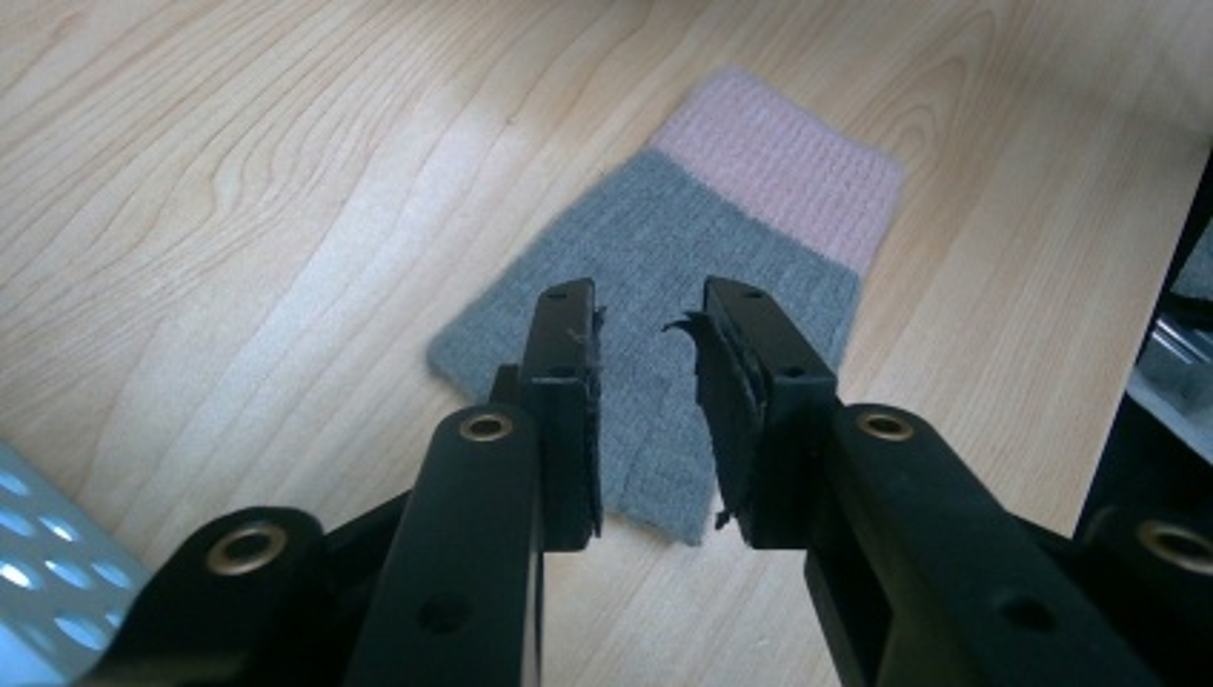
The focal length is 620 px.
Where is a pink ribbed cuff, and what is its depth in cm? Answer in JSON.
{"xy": [811, 181], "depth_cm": 23.0}
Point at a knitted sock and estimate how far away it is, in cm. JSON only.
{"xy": [750, 198], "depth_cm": 21.9}
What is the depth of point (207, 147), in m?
0.188
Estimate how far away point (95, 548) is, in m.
0.135
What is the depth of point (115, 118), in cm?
18.6
